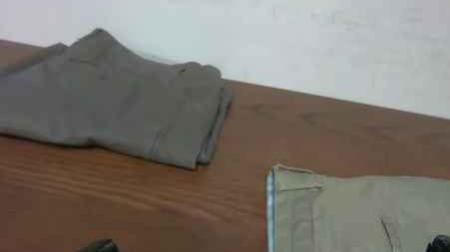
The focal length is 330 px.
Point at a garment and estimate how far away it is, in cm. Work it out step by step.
Position in the image: (84, 95)
Edges: (0, 72), (225, 113)
Span in pixels = √((225 − 0)² + (113 − 72)²) = 229 px
Real span ≈ 30.7 cm
Depth = focal length × real span / span in pixels = 330 × 30.7 / 229 = 44.2 cm
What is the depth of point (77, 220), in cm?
29.3
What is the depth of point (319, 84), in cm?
60.4
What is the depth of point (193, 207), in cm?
32.9
